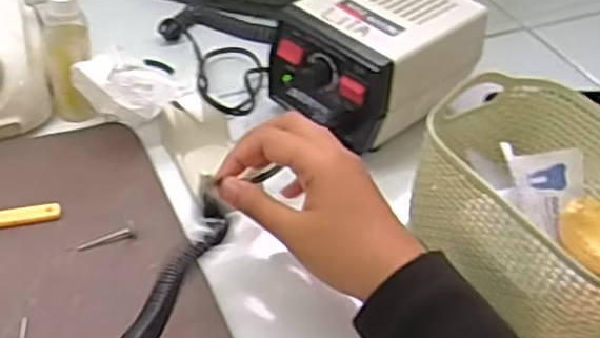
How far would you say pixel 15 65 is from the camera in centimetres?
48.6

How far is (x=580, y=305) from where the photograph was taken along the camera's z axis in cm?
38.1

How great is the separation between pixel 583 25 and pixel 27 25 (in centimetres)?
60.8

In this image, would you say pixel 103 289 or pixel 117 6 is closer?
pixel 103 289

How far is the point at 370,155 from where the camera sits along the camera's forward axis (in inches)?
21.10

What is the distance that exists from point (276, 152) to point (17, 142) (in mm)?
226

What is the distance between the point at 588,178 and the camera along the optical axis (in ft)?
1.616

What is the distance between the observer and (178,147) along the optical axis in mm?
512

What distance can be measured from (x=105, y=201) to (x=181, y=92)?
0.360 feet

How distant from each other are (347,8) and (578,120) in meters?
0.170

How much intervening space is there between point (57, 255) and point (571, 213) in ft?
1.068

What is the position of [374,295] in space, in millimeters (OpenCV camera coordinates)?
(37, 66, 364)

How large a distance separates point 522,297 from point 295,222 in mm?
134

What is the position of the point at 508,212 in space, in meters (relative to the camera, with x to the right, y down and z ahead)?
(0.111, 0.025, 0.402)

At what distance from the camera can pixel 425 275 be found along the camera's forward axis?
35.2 centimetres

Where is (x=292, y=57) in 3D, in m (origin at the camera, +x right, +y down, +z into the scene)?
(-0.009, -0.079, 0.522)

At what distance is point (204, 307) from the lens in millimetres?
410

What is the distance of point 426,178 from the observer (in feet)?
1.486

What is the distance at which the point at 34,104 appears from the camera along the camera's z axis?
0.501m
